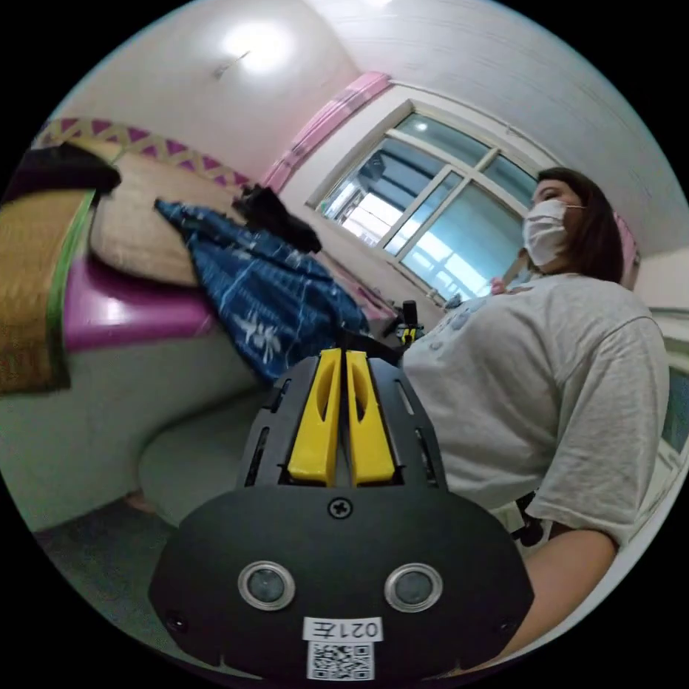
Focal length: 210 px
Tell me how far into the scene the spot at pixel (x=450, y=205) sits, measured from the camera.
In this image, the depth of the spot at pixel (x=450, y=205) is roughly 1.56m.
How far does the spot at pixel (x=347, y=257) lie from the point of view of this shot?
The distance from the camera to the spot at pixel (x=347, y=257) is 1.82m.
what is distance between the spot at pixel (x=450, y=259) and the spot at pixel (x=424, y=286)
From the spot at pixel (x=450, y=259) to the spot at pixel (x=424, y=286) it is 0.36m.
